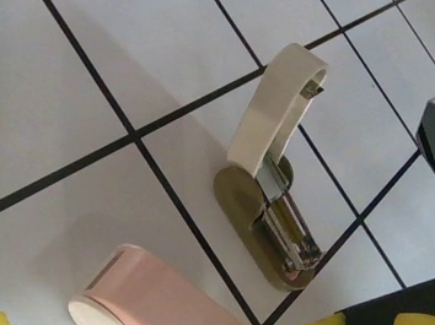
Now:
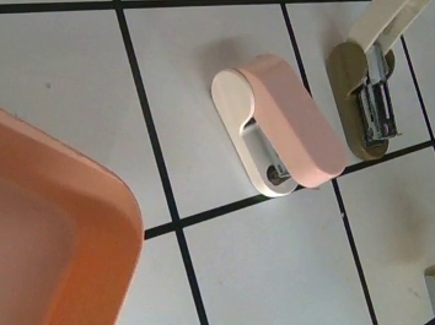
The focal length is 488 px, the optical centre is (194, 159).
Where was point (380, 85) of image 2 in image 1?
[282, 197]
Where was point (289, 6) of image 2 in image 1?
[146, 139]
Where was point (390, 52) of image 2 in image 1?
[283, 158]
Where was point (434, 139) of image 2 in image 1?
[359, 214]
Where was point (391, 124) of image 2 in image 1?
[309, 241]
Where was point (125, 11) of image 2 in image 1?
out of view
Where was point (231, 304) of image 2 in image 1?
out of view
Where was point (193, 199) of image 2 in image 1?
out of view
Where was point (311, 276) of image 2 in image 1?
out of view
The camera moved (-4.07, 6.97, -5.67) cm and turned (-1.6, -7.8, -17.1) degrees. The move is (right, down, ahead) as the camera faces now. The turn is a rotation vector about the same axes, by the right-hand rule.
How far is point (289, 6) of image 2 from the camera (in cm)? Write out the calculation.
Same point in image 1: (146, 139)
Lens distortion: small
Without the rotation = (146, 139) rotated by (1.6, 7.8, 17.1) degrees = (222, 122)
Parallax in y = 122 - 6 = 116 px
Pixels from centre = 122 - 159 = -37 px
Depth = (focal length · move down - pixels from centre · move ahead) / parallax = (488 · 6.97 - (-37) · (-5.67)) / 116 = (3401.36 - 209.79) / 116 = 3191.57 / 116 = 27.5 cm
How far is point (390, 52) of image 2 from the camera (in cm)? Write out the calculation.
Same point in image 1: (283, 158)
Lens distortion: small
Without the rotation = (283, 158) rotated by (1.6, 7.8, 17.1) degrees = (351, 181)
Parallax in y = 181 - 52 = 129 px
Pixels from centre = 181 - 159 = 22 px
Depth = (focal length · move down - pixels from centre · move ahead) / parallax = (488 · 6.97 - 22 · (-5.67)) / 129 = (3401.36 - (-124.74)) / 129 = 3526.1 / 129 = 27.3 cm
